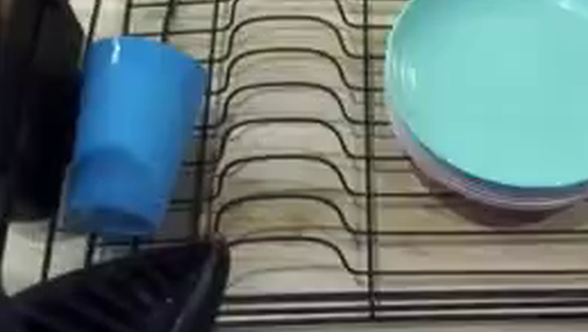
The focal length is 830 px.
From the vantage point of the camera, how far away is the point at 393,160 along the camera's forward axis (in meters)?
0.555

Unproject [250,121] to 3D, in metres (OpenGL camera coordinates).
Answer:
(-0.029, 0.031, -0.582)

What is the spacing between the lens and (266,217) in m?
0.545

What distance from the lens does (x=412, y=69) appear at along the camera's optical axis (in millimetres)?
527

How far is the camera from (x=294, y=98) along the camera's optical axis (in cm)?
58.8

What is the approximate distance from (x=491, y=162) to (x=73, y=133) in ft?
0.807

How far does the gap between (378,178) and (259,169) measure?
0.079 m

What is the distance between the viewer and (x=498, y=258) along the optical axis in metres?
0.512

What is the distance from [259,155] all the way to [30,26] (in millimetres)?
162

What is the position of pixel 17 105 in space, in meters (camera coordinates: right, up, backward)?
(-0.150, 0.033, -0.481)

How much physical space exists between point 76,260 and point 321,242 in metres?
0.155

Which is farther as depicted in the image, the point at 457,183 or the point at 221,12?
the point at 221,12

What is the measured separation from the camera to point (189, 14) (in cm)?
63.3

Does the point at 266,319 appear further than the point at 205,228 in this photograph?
No

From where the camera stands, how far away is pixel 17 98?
18.95 inches

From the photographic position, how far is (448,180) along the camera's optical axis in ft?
1.599

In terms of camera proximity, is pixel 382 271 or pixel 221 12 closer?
pixel 382 271

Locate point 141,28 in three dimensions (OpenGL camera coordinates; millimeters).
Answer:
(-110, 101, -632)

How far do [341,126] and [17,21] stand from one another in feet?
0.694

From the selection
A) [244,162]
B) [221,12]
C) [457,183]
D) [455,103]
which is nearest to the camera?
[457,183]

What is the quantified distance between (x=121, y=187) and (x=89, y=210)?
0.071 feet

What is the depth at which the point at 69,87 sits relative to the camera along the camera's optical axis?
1.791ft

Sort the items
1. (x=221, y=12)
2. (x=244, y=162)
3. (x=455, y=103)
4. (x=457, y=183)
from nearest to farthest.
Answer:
(x=457, y=183) → (x=455, y=103) → (x=244, y=162) → (x=221, y=12)
